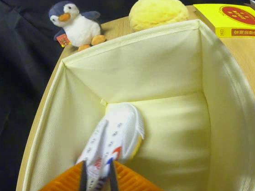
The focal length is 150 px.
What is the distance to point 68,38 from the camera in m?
0.43

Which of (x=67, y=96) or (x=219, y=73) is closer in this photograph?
(x=219, y=73)

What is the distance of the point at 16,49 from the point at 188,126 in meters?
0.84

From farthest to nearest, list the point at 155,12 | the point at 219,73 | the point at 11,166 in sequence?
the point at 11,166
the point at 155,12
the point at 219,73

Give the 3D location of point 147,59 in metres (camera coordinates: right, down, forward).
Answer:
(0.027, -0.054, 0.188)

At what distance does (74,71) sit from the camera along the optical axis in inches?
8.26

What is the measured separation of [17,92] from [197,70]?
78.6 cm

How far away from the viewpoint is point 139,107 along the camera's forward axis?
29.0cm

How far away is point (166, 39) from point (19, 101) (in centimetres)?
76.9

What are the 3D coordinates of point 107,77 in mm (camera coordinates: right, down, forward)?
(-30, -31, 223)

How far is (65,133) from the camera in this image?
0.18 metres

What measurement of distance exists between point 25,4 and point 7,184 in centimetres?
111.1

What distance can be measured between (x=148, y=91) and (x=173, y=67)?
0.245 feet

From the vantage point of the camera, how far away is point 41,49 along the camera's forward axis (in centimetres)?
70.9

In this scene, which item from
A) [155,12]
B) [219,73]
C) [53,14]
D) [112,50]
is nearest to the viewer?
[219,73]

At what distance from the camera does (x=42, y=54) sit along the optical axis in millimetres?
726

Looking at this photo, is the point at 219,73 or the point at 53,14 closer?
the point at 219,73

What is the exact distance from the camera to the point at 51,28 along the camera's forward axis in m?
0.67

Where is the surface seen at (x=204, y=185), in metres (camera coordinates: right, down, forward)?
(0.128, 0.148, 0.164)

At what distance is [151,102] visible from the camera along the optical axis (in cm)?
28.8

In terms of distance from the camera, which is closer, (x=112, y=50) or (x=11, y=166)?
(x=112, y=50)

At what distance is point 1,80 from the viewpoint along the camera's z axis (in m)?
0.54

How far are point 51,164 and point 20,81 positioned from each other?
713mm
